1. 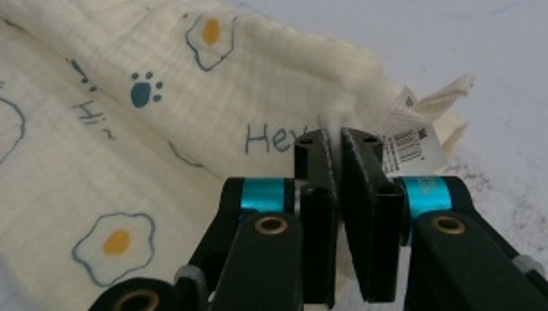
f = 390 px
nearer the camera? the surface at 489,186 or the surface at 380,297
surface at 380,297

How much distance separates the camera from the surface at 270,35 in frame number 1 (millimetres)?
114

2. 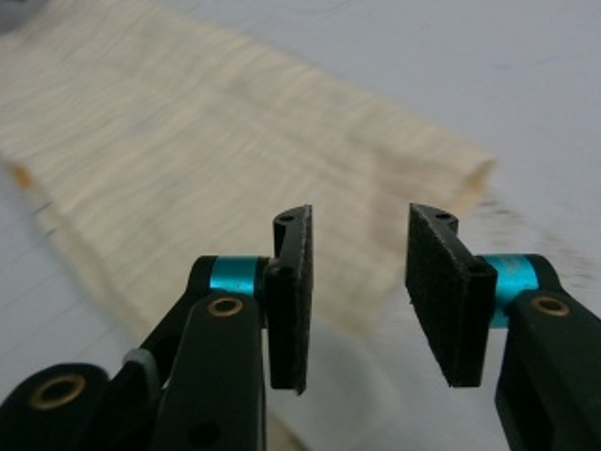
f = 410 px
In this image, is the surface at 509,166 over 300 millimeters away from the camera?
no

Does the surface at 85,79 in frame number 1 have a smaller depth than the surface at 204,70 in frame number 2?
yes

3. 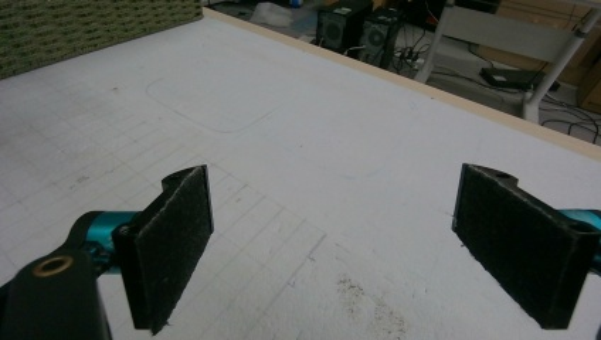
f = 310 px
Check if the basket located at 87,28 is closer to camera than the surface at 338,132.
no

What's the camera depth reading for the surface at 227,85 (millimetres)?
372

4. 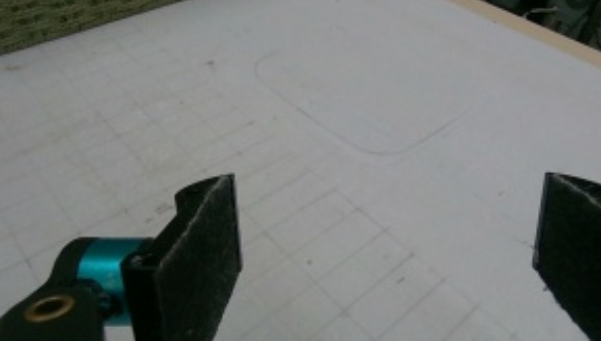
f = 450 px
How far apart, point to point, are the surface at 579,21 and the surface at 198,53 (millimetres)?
1559

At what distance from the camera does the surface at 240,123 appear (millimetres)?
297

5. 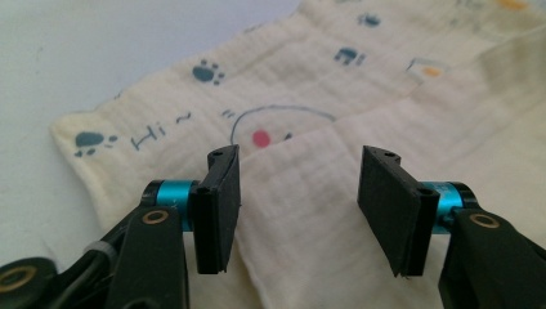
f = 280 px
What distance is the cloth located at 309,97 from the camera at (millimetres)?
150

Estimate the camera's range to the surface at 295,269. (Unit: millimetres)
107

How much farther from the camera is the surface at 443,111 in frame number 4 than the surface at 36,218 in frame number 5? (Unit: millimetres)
198

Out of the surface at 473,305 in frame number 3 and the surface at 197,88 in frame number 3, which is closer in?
surface at 473,305 in frame number 3

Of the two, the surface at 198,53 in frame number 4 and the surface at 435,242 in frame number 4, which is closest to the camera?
surface at 435,242 in frame number 4

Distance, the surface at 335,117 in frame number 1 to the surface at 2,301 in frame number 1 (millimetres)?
129

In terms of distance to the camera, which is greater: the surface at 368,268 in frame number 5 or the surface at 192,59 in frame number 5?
surface at 192,59 in frame number 5

